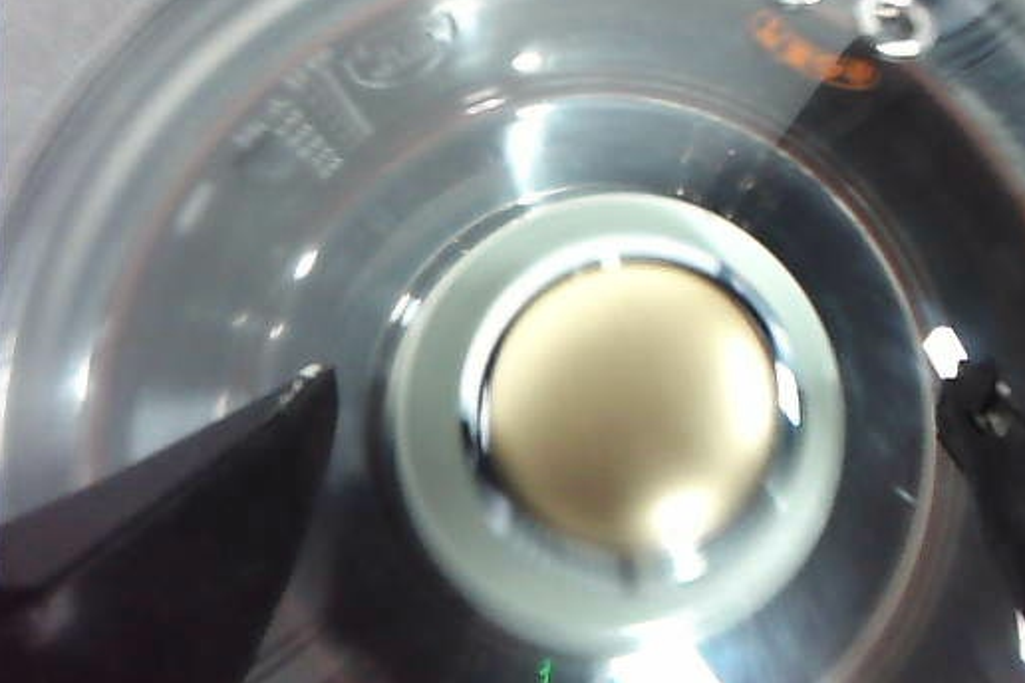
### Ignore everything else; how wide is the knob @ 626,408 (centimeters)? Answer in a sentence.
The knob @ 626,408 is approximately 4.1 cm in width.

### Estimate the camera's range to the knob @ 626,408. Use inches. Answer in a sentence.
Looking through the camera, the knob @ 626,408 is about 4.9 in away.

